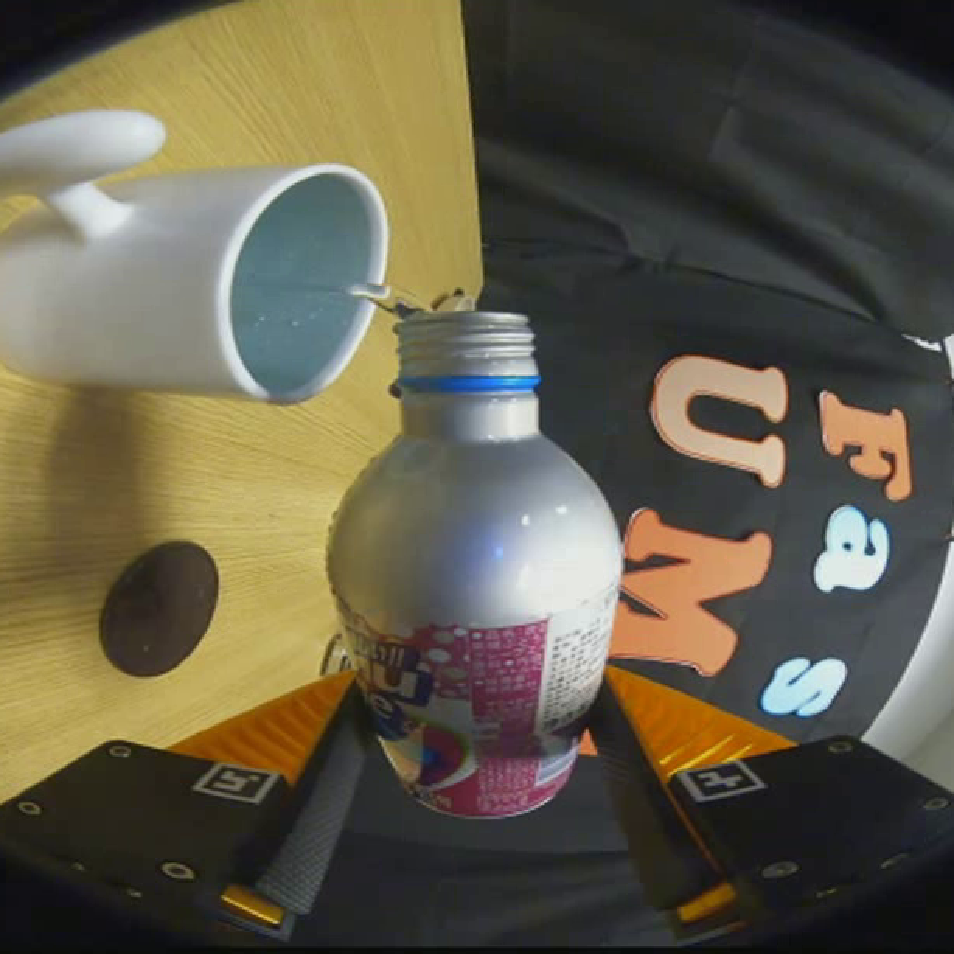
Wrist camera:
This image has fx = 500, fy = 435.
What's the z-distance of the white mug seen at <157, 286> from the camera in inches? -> about 2.7 inches
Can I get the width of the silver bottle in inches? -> about 2.4 inches
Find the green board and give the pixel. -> I can't answer that: there isn't a green board in the photo.
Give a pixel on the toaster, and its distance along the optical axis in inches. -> I can't spot any toaster.
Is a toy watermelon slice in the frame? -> no
